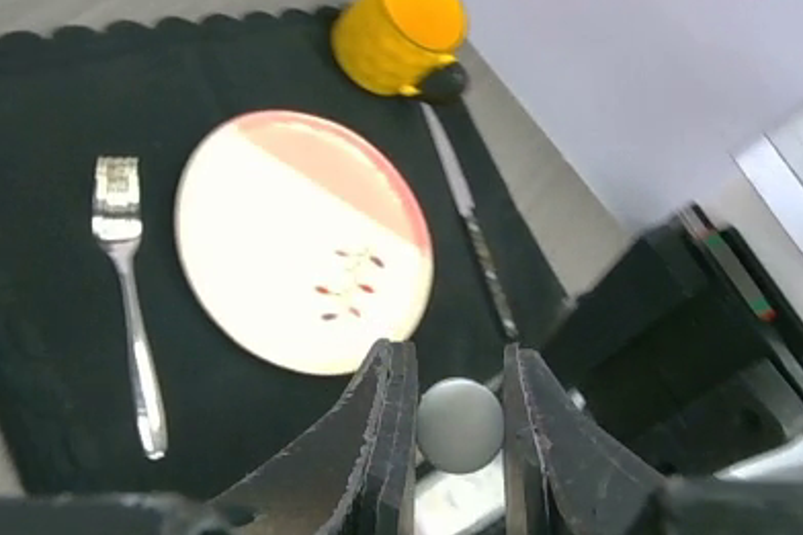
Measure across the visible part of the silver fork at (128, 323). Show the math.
Physical span ≈ 19.2 cm
Endpoints: (110, 156), (142, 445)
Span in pixels = √((142 − 110)² + (445 − 156)²) = 291 px
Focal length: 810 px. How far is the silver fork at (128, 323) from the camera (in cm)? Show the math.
Depth = focal length × physical span / span in pixels = 810 × 19.2 / 291 = 53.4 cm
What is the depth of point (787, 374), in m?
0.217
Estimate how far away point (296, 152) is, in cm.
63.1
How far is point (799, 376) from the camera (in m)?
0.217
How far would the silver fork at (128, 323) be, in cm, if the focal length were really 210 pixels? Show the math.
Depth = focal length × physical span / span in pixels = 210 × 19.2 / 291 = 13.9 cm
